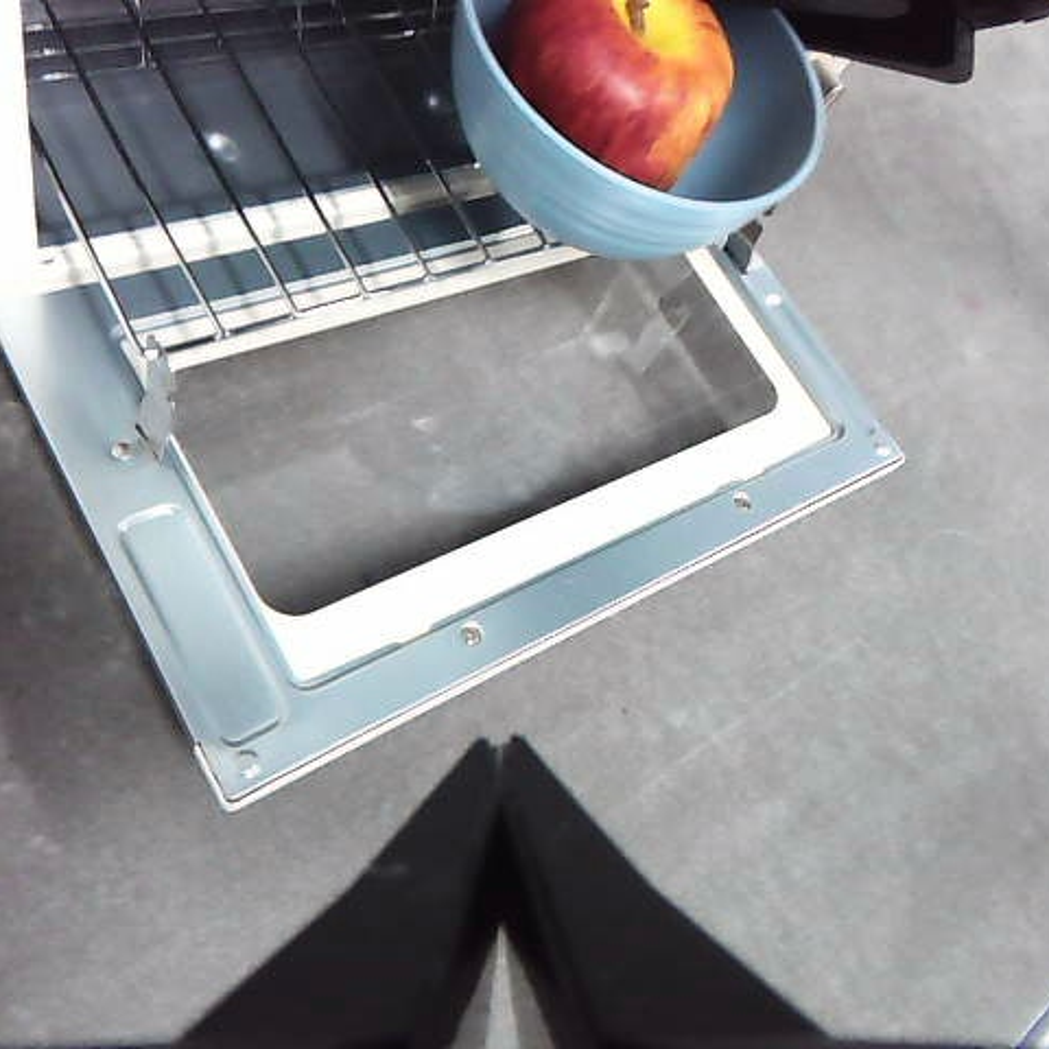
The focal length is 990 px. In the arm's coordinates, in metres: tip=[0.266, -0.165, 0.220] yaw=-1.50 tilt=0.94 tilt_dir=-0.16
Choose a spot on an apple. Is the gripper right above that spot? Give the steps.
Apple: pixel (628, 77)
Where the gripper would land: (299, 976)
Error right in the image ≈ 0.055 m
Error up in the image ≈ 0.231 m
Image right, in the arm's axes = (cos(yaw), sin(yaw)) = (cos(-1.50), sin(-1.50)) = (0.071, -0.997)
Image up, in the arm's axes = (-sin(yaw), cos(yaw)) = (0.997, 0.071)
Move = error right * image right + error up * image up = 0.055 * (0.071, -0.997) + 0.231 * (0.997, 0.071) = (0.234, -0.038) m
Target = tip + move = (0.266, -0.165) + (0.234, -0.038) = (0.500, -0.203) m
Distance to move = sqrt(0.234^2 + (-0.038)^2) = 0.237 m
Lined up (within 0.02 m)? 0.237 >= 0.02, so no
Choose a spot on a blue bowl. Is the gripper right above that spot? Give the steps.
Blue bowl: pixel (759, 154)
Where the gripper would land: (299, 976)
Error right in the image ≈ 0.115 m
Error up in the image ≈ 0.245 m
Image right, in the arm's axes = (cos(yaw), sin(yaw)) = (cos(-1.50), sin(-1.50)) = (0.071, -0.997)
Image up, in the arm's axes = (-sin(yaw), cos(yaw)) = (0.997, 0.071)
Move = error right * image right + error up * image up = 0.115 * (0.071, -0.997) + 0.245 * (0.997, 0.071) = (0.252, -0.097) m
Target = tip + move = (0.266, -0.165) + (0.252, -0.097) = (0.518, -0.262) m
Distance to move = sqrt(0.252^2 + (-0.097)^2) = 0.270 m
Lined up (within 0.02 m)? 0.270 >= 0.02, so no
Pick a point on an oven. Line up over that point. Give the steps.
Oven: pixel (381, 438)
Where the gripper would land: (299, 976)
Error right in the image ≈ 0.010 m
Error up in the image ≈ 0.183 m
Image right, in the arm's axes = (cos(yaw), sin(yaw)) = (cos(-1.50), sin(-1.50)) = (0.071, -0.997)
Image up, in the arm's axes = (-sin(yaw), cos(yaw)) = (0.997, 0.071)
Move = error right * image right + error up * image up = 0.010 * (0.071, -0.997) + 0.183 * (0.997, 0.071) = (0.183, 0.003) m
Target = tip + move = (0.266, -0.165) + (0.183, 0.003) = (0.449, -0.162) m
Distance to move = sqrt(0.183^2 + 0.003^2) = 0.183 m
Already lined up (within 0.02 m)? 0.183 >= 0.02, so no
